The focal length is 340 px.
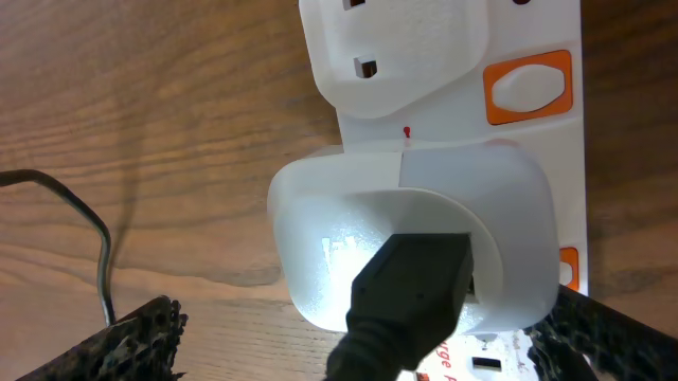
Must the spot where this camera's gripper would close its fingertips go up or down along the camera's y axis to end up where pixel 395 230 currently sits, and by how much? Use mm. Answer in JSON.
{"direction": "up", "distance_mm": 26}

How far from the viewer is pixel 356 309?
0.048 metres

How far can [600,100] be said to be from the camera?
100 mm

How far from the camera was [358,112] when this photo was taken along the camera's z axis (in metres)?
0.100

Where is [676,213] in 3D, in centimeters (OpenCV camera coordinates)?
(10.1, 0.7, 10.1)

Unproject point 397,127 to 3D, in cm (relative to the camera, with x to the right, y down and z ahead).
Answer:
(1.8, -1.7, 9.8)

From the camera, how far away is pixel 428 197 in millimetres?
67

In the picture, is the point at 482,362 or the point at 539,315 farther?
the point at 482,362

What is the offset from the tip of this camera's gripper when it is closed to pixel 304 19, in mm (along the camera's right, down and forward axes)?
(-8, -82, 1)

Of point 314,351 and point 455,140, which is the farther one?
point 314,351

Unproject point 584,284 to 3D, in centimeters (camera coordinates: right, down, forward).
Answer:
(7.3, 2.8, 9.9)

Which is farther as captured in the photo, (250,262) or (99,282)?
(99,282)

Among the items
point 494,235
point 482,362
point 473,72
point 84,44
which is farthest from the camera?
point 84,44

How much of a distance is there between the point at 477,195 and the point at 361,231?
0.025 metres

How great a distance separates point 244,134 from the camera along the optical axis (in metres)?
0.151

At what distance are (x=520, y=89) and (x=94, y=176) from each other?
220mm

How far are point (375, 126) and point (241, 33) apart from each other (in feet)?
0.248

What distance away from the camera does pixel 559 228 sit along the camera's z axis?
9.5 cm

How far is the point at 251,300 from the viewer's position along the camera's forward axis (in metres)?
0.181

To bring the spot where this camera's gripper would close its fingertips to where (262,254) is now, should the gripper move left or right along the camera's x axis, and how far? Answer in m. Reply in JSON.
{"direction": "left", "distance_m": 0.036}

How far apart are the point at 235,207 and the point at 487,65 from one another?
125mm

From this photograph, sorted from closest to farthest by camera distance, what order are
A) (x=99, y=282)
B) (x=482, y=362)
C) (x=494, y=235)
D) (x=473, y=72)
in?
(x=494, y=235)
(x=473, y=72)
(x=482, y=362)
(x=99, y=282)

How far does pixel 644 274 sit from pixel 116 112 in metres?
0.233

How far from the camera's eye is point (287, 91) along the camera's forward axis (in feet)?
0.450

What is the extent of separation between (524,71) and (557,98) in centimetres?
1.1

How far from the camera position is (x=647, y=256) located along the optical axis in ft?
0.352

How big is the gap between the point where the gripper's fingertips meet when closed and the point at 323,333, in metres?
0.083
